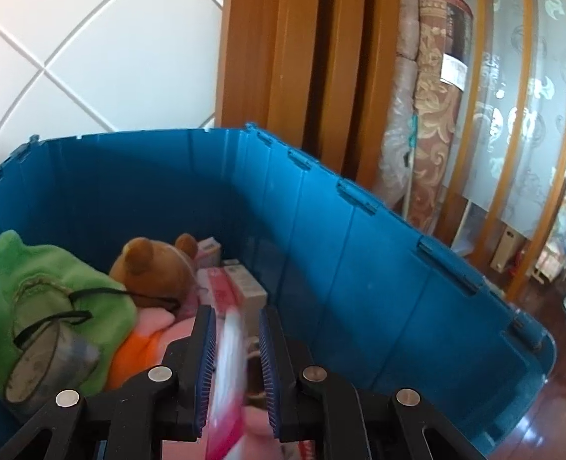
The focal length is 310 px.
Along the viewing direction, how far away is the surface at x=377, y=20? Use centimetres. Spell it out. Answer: Sixty-seven centimetres.
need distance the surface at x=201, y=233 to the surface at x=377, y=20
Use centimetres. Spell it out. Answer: Seventy-three centimetres.
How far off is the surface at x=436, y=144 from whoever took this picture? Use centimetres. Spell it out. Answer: Ninety-one centimetres.
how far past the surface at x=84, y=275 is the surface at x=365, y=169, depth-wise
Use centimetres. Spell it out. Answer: Sixty-one centimetres.
